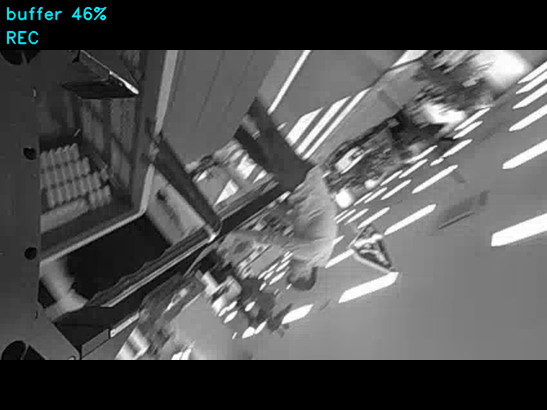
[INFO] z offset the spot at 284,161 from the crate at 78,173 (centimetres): 141.7
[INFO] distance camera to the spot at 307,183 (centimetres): 185.5
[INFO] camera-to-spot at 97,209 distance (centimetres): 40.0
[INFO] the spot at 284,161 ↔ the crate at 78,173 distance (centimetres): 147.9
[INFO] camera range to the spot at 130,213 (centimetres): 41.2
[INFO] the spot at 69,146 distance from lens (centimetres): 41.4
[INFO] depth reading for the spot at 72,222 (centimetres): 37.9
